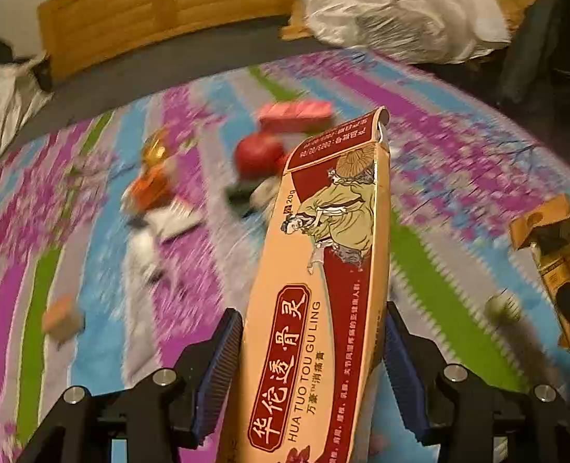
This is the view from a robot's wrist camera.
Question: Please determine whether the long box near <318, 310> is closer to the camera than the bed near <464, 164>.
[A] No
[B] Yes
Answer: [B]

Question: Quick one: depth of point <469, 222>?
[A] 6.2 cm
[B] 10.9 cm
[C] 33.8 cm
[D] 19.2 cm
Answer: [C]

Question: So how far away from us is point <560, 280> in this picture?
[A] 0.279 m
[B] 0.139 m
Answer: [B]

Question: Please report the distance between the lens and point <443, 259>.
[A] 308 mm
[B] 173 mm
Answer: [A]

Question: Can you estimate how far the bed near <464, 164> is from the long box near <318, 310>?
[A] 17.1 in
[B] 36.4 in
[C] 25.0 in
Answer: [A]

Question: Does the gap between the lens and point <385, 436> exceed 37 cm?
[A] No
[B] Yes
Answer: [A]

